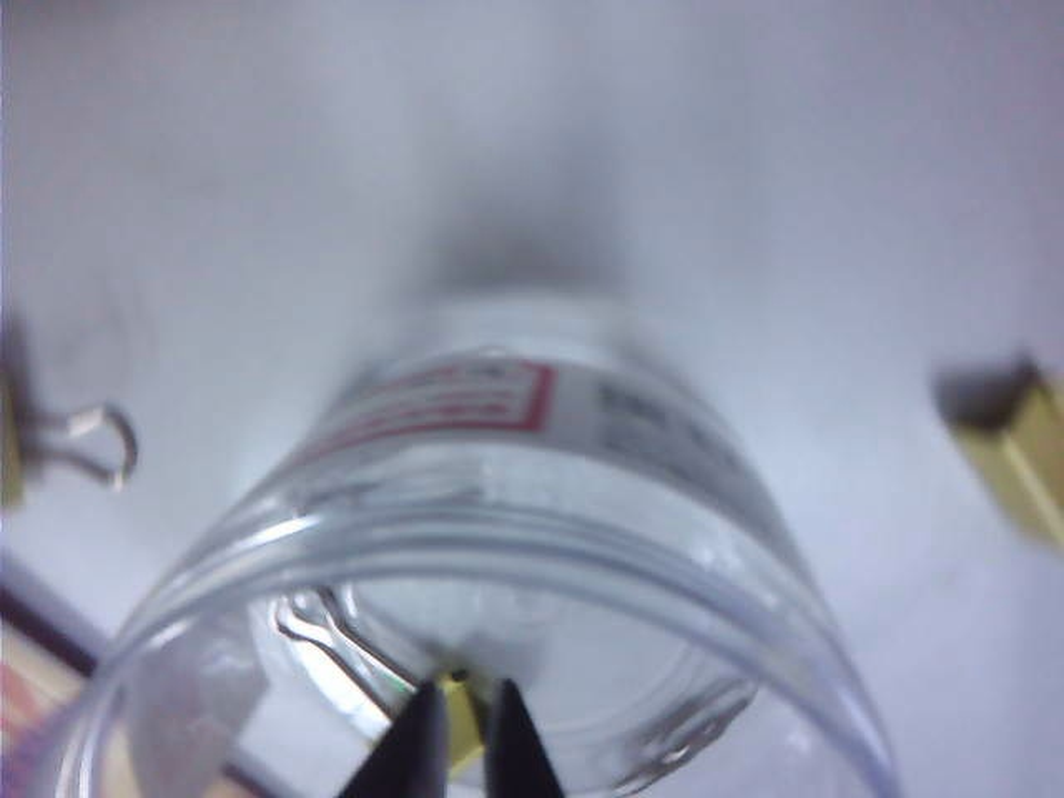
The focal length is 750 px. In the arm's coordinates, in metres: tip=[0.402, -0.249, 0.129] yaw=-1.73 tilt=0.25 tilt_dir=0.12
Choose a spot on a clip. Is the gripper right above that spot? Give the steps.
Clip: at (463, 725)
Where the gripper would land: (514, 543)
Offset right in the image ≈ -0.008 m
Offset up in the image ≈ -0.036 m
Image right, in the arm's axes = (cos(yaw), sin(yaw)) = (cos(-1.73), sin(-1.73)) = (-0.159, -0.987)
Image up, in the arm's axes = (-sin(yaw), cos(yaw)) = (0.987, -0.159)
Move = offset right × image right + offset up × image up = -0.008 × (-0.159, -0.987) + (-0.036) × (0.987, -0.159) = (-0.034, 0.014) m
Target = tip + move = (0.402, -0.249) + (-0.034, 0.014) = (0.368, -0.235) m
Distance to move = √((-0.034)² + 0.014²) = 0.037 m
Lined up (within 0.02 m)? 0.037 ≥ 0.02, so no
